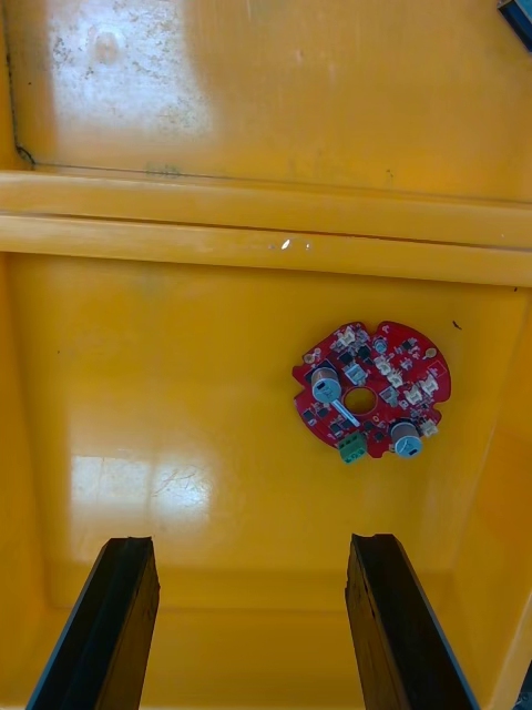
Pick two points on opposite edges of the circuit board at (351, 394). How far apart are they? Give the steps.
Real span: about 9.0 cm
Edge pixels: (302, 416), (443, 356)
Span in the image = sqrt((443 - 302)^2 + (416 - 356)^2) = 153 px
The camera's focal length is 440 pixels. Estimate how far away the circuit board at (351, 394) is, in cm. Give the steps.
Depth = focal length * real span / span in the image = 440 * 9.0 / 153 = 25.9 cm
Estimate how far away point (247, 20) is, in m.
0.20
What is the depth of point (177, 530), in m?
0.30
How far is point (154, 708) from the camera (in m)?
0.27
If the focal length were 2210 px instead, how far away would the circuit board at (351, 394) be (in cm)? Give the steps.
Depth = focal length * real span / span in the image = 2210 * 9.0 / 153 = 130.0 cm
